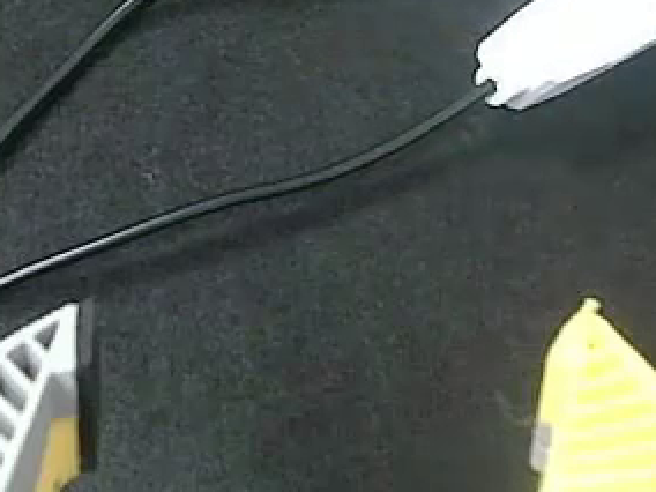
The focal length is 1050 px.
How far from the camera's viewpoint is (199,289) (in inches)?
8.75

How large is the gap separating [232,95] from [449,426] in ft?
0.285

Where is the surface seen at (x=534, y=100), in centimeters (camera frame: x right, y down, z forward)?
(4.7, -3.4, 25.0)

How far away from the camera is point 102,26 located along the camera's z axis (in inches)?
9.50

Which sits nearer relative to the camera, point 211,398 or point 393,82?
point 211,398

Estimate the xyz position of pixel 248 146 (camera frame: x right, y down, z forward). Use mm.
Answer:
(-18, -22, 239)

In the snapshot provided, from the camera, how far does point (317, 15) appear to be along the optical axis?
0.258 meters

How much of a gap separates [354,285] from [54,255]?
6.4cm

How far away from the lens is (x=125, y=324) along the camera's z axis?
0.709 ft

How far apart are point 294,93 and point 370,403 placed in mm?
74

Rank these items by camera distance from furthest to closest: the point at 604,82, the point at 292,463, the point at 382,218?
the point at 604,82 > the point at 382,218 > the point at 292,463

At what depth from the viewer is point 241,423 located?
8.35 inches

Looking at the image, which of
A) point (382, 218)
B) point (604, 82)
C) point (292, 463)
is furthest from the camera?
point (604, 82)

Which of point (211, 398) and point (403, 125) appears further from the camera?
point (403, 125)

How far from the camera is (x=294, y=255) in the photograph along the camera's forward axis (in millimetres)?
229

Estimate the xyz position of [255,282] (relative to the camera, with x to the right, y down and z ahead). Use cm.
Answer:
(-1.5, 0.8, 22.5)

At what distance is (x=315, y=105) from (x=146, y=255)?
55 mm

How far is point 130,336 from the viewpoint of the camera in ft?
0.706

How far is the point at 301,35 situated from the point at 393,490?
10.8 centimetres

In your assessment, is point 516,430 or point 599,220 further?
point 599,220

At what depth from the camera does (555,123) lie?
255mm

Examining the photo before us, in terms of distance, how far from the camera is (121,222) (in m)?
0.225
